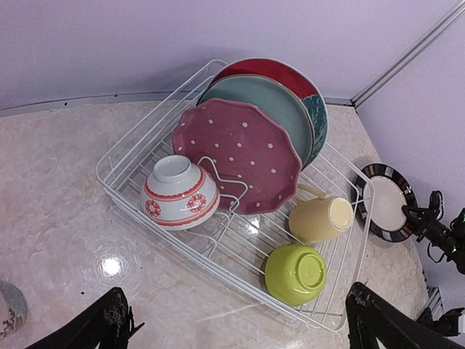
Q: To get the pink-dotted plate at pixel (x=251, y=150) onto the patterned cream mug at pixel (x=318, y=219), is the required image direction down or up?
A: down
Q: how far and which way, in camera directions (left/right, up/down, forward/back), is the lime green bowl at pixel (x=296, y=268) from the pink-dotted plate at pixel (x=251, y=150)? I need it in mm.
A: right 71 / down 176 / forward 15
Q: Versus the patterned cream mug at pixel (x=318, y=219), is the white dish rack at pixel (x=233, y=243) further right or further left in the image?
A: left
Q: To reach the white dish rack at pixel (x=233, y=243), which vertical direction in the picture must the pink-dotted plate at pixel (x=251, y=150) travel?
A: down
